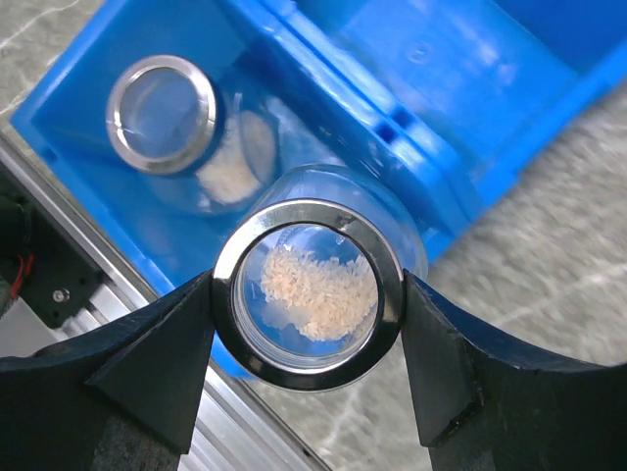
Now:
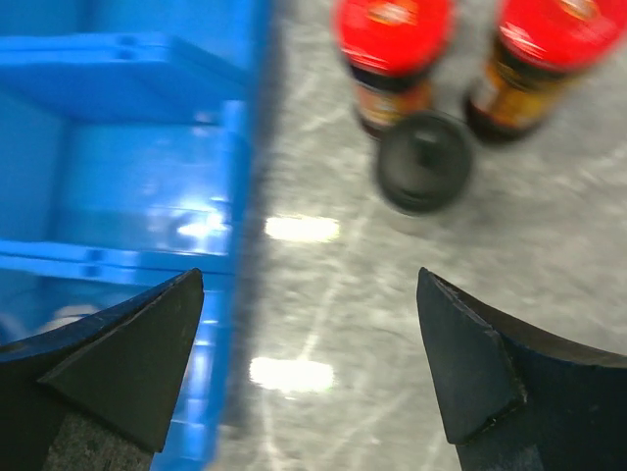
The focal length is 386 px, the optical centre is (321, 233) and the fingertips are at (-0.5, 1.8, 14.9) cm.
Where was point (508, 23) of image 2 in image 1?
out of view
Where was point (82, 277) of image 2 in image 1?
[372, 131]
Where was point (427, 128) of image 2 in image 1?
out of view
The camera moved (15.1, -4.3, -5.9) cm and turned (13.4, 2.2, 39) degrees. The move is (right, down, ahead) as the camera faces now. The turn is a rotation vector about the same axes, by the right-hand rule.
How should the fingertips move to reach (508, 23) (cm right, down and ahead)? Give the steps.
In image 1: out of view, so can't triangulate
Estimated depth: about 20.1 cm
Right of the camera: about 9.9 cm
Down from the camera: about -11.1 cm
From the fingertips = (right, down, depth) - fingertips = (9.9, -11.1, 20.1) - (-0.5, 1.8, 14.9) = (10.4, -12.9, 5.2) cm
Is that point where the fingertips would close? no
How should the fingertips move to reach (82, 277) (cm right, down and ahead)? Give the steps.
In image 1: (372, 131)
Lens distortion: small
With the camera's turn undone = (372, 131) rotated by (-13.4, -2.2, -39) degrees = (313, 213)
Disparity in x = 313 - 82 = 231 px
Pixels from centre = 313 - 321 = -8 px
Depth = (focal length * move right - pixels from centre * move ahead) / disparity = (386 * 15.1 - (-8) * (-5.9)) / 231 = (5828.6 - 47.2) / 231 = 5781.4 / 231 = 25.0 cm
Right of the camera: about -15.7 cm
Down from the camera: about 2.8 cm
From the fingertips = (right, down, depth) - fingertips = (-15.7, 2.8, 25.0) - (-0.5, 1.8, 14.9) = (-15.2, 1.0, 10.1) cm
Is that point where the fingertips would close? no
